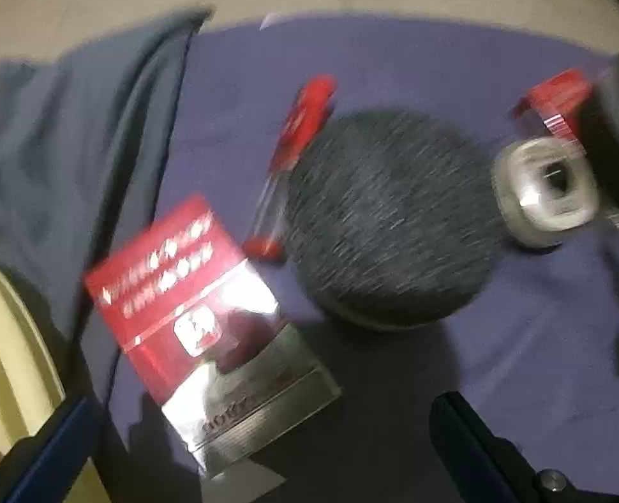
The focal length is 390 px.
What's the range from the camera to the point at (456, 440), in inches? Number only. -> 3.4
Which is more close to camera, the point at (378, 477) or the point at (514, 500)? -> point at (514, 500)
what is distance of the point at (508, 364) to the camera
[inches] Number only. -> 6.1
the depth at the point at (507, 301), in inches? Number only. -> 6.5
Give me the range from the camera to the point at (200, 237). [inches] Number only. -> 5.7
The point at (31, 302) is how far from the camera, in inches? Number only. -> 5.4
